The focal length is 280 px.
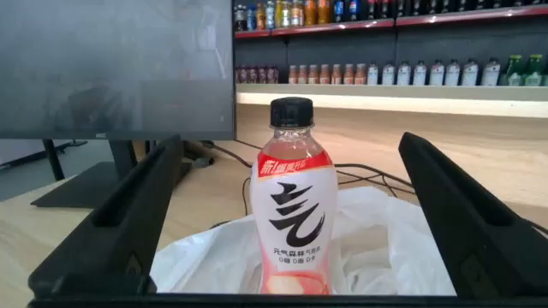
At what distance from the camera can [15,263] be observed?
1.108 ft

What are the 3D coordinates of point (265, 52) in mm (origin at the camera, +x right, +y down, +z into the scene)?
(-69, -755, 2087)

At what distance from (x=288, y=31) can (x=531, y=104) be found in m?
1.57

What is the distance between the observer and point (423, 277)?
0.670ft

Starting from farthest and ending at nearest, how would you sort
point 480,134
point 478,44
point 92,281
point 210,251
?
point 478,44 > point 480,134 > point 210,251 > point 92,281

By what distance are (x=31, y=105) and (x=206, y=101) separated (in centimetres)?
31.3

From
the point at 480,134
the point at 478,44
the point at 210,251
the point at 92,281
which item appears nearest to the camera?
the point at 92,281

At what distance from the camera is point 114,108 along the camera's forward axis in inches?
17.29

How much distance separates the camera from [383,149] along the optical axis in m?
0.46

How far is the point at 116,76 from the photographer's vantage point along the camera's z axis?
0.42 meters

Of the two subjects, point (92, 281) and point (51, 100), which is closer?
point (92, 281)

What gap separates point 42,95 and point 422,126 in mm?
610

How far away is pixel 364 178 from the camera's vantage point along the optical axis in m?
0.47

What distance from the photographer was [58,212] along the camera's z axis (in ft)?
1.47

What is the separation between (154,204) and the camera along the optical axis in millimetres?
92

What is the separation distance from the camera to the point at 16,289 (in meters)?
0.30

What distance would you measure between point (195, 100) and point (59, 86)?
23.4 centimetres

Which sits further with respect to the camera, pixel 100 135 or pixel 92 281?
pixel 100 135

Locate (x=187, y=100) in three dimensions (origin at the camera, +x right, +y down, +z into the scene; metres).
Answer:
(-0.130, -0.079, 0.416)

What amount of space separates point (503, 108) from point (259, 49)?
1.94 metres

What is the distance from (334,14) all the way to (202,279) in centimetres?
176.8

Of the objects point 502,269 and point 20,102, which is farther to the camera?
point 20,102

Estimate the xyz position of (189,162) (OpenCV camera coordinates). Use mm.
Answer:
(-185, 19, 611)
